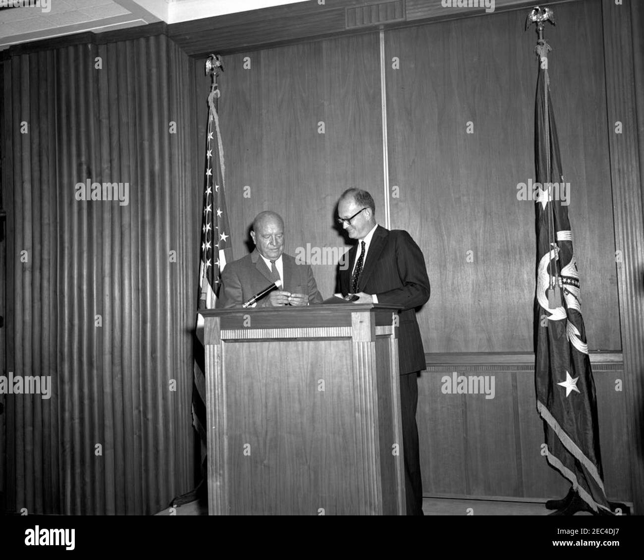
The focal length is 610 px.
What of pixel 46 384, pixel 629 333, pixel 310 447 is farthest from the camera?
pixel 46 384

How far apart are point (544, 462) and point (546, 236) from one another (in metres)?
1.46

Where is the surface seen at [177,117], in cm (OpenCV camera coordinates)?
(-108, -122, 459)

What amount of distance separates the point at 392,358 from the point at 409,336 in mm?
553

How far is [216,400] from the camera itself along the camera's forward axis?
8.56 ft

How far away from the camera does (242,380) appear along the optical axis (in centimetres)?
258

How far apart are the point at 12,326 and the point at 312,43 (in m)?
3.13

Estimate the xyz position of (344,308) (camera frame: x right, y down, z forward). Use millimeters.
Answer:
(90, 116, 2451)

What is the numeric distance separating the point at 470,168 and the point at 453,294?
88 cm

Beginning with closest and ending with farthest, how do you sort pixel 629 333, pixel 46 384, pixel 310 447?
pixel 310 447, pixel 629 333, pixel 46 384

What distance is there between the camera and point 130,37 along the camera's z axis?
4.60 metres

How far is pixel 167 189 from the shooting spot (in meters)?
4.50

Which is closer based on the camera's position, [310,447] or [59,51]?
[310,447]

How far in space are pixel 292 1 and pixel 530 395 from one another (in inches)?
126

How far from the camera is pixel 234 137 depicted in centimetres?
470

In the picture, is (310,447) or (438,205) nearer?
(310,447)

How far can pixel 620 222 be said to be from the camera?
3803 mm

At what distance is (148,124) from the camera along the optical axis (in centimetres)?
455

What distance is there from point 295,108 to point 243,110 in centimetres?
42

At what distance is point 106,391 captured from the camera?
176 inches

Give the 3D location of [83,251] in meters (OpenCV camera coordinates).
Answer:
(-1.78, -0.22, 4.58)

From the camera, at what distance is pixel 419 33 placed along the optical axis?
433cm

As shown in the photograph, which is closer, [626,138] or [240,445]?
[240,445]
